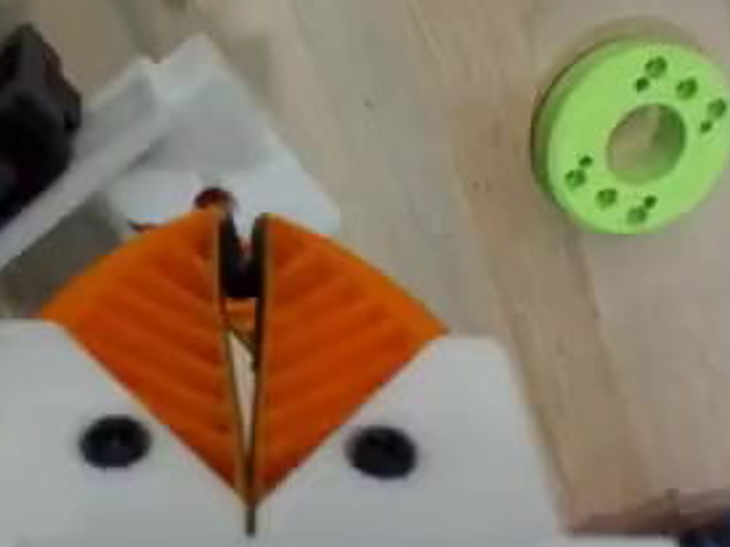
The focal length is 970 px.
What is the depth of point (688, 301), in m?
0.48
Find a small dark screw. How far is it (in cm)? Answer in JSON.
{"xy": [380, 444], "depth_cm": 10.7}
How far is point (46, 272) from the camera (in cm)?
42.4
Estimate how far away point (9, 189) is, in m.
0.22
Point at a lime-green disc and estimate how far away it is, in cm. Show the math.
Position in the image: (633, 136)
Endpoints: (562, 207), (707, 62)
Span in pixels = √((707 − 562)² + (207 − 62)²) = 205 px
Physical span ≈ 8.5 cm
Distance = focal length × physical span / span in pixels = 970 × 8.5 / 205 = 40.2 cm
